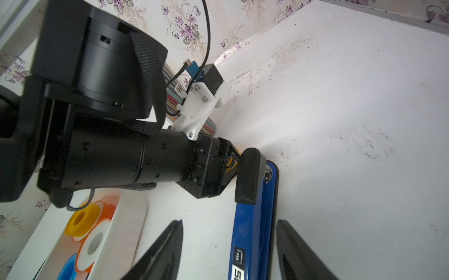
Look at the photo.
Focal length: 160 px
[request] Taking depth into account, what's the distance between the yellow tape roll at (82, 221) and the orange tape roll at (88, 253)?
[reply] Around 0.057 m
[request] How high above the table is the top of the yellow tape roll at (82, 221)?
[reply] Around 0.070 m
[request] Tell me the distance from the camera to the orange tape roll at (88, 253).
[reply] Around 0.253 m
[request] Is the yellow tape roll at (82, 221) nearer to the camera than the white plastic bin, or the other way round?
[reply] The white plastic bin
